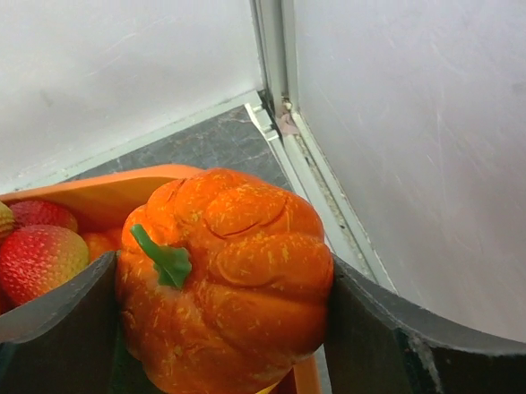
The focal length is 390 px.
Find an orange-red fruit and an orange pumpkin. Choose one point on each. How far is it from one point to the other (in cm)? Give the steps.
Orange-red fruit: at (42, 257), depth ≈ 15.9 cm
Orange pumpkin: at (227, 261), depth ≈ 10.3 cm
Difference across the image ≈ 7.6 cm
Depth difference = 15.9 − 10.3 = 5.6 cm
Total distance = √(difference across the image² + depth difference²) = √(7.6² + 5.6²) = 9.4 cm
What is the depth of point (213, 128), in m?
0.403
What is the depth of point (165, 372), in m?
0.110
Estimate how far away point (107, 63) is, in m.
0.344
